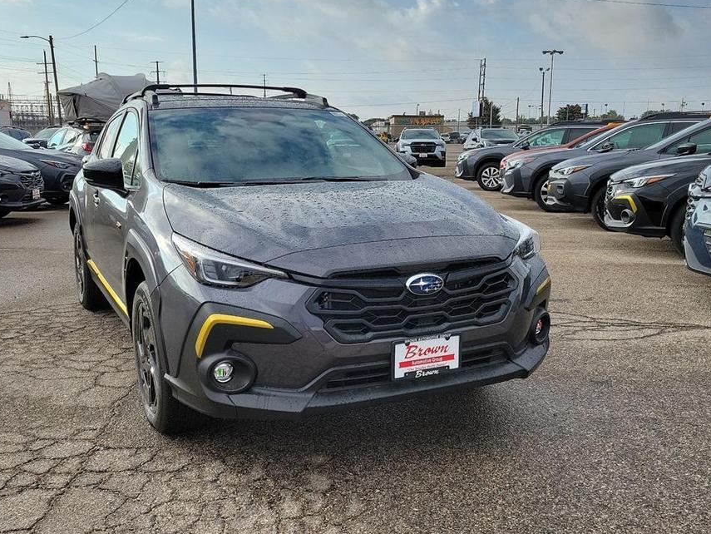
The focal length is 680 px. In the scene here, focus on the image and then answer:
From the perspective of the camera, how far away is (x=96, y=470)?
292 cm

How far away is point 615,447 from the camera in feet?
10.2

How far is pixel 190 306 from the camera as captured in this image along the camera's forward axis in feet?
8.73

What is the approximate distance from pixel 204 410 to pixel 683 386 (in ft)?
8.83

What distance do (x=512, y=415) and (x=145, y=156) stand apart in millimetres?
2395

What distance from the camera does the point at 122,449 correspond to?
3103 millimetres

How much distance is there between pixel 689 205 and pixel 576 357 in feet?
7.40

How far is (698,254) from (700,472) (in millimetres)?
2857

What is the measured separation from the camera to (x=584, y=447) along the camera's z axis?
3092 millimetres

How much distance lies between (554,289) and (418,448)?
3378mm

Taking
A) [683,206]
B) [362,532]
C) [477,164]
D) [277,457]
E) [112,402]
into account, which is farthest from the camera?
[477,164]

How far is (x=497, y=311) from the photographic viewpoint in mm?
2913

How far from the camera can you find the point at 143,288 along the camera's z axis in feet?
10.0

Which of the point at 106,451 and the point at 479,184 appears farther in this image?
the point at 479,184

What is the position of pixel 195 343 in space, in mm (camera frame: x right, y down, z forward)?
(-622, 300, 2639)

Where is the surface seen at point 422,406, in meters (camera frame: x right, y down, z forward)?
(0.35, 0.73, 3.56)

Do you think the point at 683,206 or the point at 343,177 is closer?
the point at 343,177

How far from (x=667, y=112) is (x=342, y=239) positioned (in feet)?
34.2

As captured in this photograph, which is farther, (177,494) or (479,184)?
(479,184)

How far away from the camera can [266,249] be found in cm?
269

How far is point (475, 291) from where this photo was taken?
112 inches

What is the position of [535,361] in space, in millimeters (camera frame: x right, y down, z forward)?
(830, 434, 3104)

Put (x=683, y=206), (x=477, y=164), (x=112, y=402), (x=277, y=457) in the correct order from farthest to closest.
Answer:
(x=477, y=164) > (x=683, y=206) > (x=112, y=402) > (x=277, y=457)
